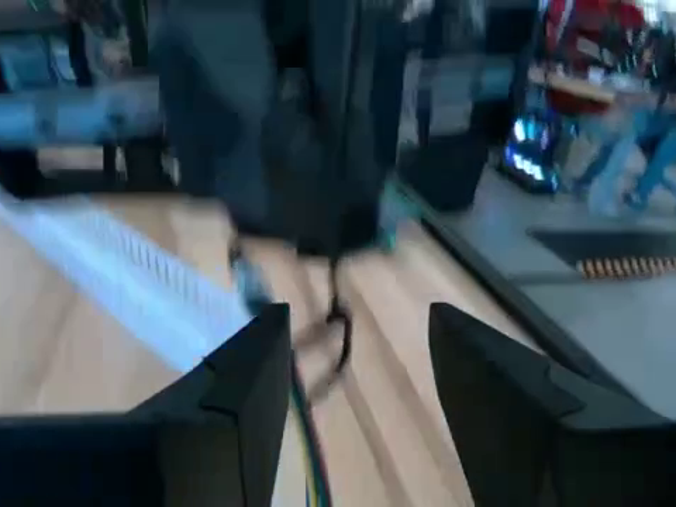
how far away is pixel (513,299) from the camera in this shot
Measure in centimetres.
The depth of pixel (513,299) is 48.7 cm.
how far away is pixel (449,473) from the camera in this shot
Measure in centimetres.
From the lens, pixel (449,473) is about 30.3 cm away.
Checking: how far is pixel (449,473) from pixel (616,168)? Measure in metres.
The segment joining pixel (449,473) and pixel (616,168) has a length of 3.289 m.
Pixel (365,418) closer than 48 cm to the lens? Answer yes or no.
yes
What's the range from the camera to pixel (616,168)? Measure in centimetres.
The range from the camera to pixel (616,168) is 300.4 cm.
